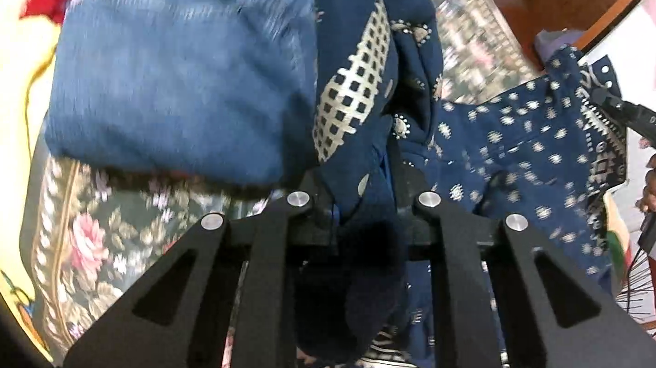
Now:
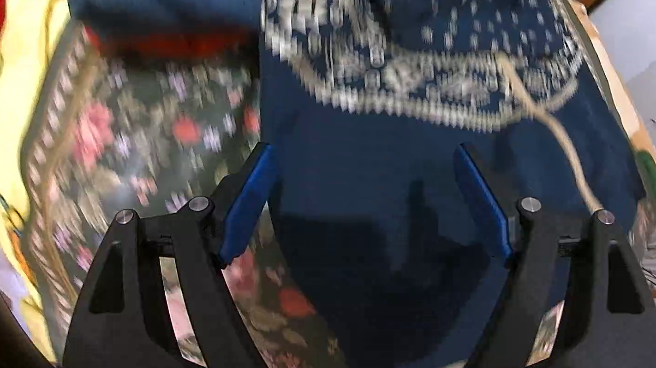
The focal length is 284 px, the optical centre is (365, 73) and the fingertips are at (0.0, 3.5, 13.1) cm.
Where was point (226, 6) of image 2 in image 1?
[203, 164]
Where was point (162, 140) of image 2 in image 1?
[154, 259]
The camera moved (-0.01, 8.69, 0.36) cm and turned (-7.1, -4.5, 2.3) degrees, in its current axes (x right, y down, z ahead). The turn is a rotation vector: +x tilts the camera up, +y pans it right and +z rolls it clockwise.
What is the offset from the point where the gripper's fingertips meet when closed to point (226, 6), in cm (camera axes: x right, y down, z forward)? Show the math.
In image 1: (203, 164)
Lens distortion: too large to triangulate
Depth ≈ 16.7 cm
Right of the camera ≈ -9.1 cm
Down from the camera ≈ -4.4 cm
Offset = (right, down, depth) − fingertips = (-9.1, -4.4, 16.7) − (0.0, 3.5, 13.1) = (-9.1, -7.9, 3.6) cm
Between the fingers? no
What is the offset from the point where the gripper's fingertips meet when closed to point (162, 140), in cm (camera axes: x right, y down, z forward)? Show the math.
In image 1: (154, 259)
Lens distortion: too large to triangulate
Depth ≈ 16.4 cm
Right of the camera ≈ -14.8 cm
Down from the camera ≈ 4.9 cm
Offset = (right, down, depth) − fingertips = (-14.8, 4.9, 16.4) − (0.0, 3.5, 13.1) = (-14.8, 1.4, 3.3) cm
Between the fingers? no
